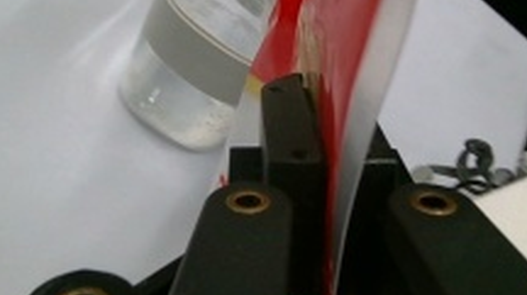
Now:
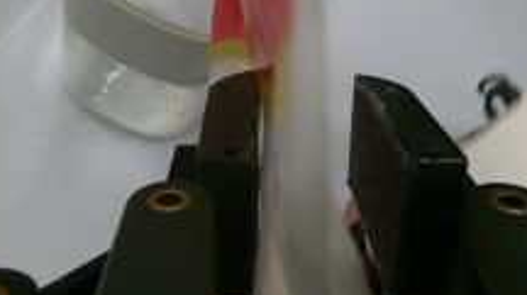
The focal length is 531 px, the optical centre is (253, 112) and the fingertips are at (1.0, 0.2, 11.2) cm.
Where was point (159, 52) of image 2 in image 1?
[214, 70]
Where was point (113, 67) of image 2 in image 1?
[170, 80]
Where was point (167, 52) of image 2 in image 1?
[220, 71]
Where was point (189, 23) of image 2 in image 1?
[238, 50]
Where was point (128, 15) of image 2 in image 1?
[196, 35]
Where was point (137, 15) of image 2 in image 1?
[203, 37]
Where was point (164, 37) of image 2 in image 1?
[221, 58]
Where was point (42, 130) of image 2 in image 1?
[99, 129]
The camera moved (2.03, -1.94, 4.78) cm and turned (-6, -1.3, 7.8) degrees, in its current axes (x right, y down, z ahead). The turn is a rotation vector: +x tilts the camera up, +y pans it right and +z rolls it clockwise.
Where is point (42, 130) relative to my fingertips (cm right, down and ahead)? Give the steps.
Same point in image 1: (99, 129)
Lens distortion: small
Without the rotation = (99, 129) rotated by (6, 1.3, -7.8) degrees = (112, 93)
Disparity in x = 112 - 42 = 70 px
Pixels from centre = 112 - 253 = -141 px
Depth = (focal length * move right - pixels from centre * move ahead) / disparity = (531 * 2.03 - (-141) * 4.78) / 70 = (1077.93 - (-673.98)) / 70 = 1751.91 / 70 = 25.0 cm
Right of the camera = (x - centre x) * depth / focal length = (42 - 253) * 25.0 / 531 = -9.9 cm
Down from the camera = (y - centre y) * depth / focal length = (130 - 112) * 25.0 / 531 = 0.8 cm
From the fingertips = (right, down, depth) - fingertips = (-9.9, 0.8, 25.0) - (1.0, 0.2, 11.2) = (-10.9, 0.6, 13.8) cm
Would closing now pinch that exact spot? no
